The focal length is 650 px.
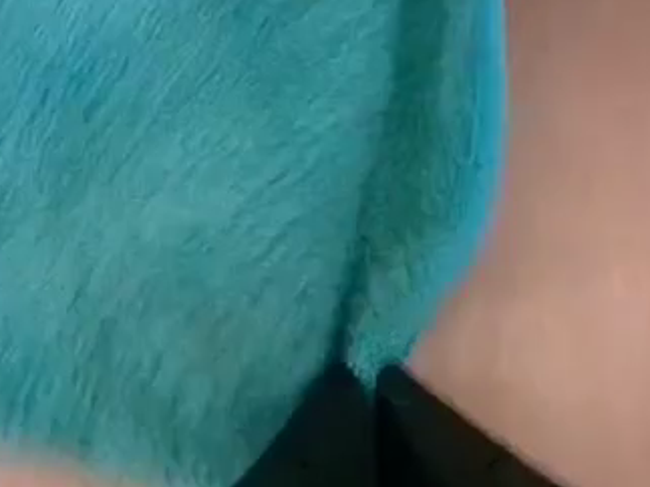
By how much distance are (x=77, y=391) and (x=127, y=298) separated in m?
0.018

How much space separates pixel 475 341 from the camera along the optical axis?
11.1 centimetres

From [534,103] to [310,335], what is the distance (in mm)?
57

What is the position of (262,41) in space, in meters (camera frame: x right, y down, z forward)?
(-0.011, -0.035, 0.115)

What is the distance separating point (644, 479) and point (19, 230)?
11.4cm

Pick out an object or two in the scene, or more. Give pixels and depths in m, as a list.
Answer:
- teal towel (53, 176): 0.112 m

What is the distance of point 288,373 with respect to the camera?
0.108 metres

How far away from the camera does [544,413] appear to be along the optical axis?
10.9 cm

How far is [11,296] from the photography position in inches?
4.30

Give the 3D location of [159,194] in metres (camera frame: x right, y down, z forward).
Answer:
(-0.029, -0.008, 0.112)

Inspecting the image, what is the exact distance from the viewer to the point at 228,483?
0.346ft

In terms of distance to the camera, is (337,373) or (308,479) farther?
(337,373)

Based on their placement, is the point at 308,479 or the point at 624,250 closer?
the point at 308,479

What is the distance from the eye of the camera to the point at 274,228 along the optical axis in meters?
0.112

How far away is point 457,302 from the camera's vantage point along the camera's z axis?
111 mm

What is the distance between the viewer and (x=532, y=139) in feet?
0.386

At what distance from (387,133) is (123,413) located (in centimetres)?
6.6
